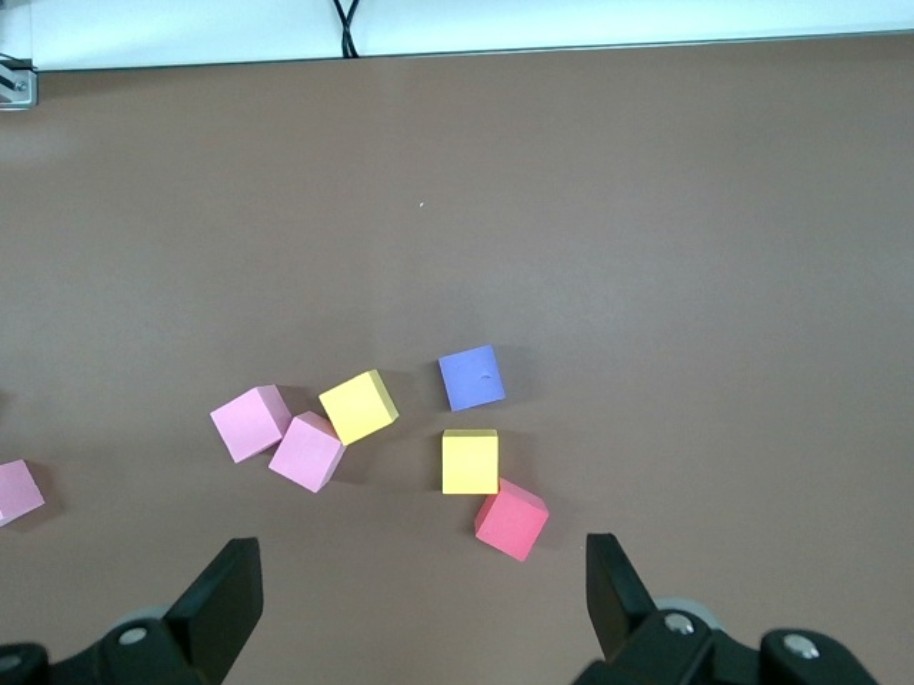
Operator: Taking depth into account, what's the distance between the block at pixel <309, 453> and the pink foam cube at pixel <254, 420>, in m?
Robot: around 0.069 metres
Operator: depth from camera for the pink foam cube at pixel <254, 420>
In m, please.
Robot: around 0.599 metres
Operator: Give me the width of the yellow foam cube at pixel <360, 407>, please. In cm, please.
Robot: around 6.6 centimetres
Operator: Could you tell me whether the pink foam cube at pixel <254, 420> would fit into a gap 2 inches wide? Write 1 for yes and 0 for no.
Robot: 0
